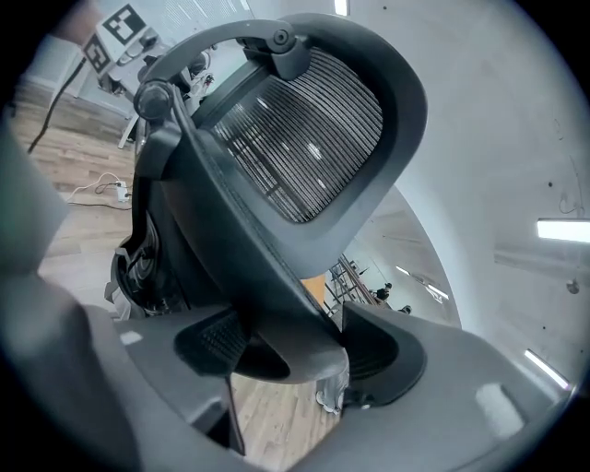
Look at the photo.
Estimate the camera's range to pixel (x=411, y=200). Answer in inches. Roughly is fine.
Somewhere near 58 inches.
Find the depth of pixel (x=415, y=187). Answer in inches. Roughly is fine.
57 inches.
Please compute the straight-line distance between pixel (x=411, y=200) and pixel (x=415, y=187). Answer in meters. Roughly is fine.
Best guess: 0.18 meters.
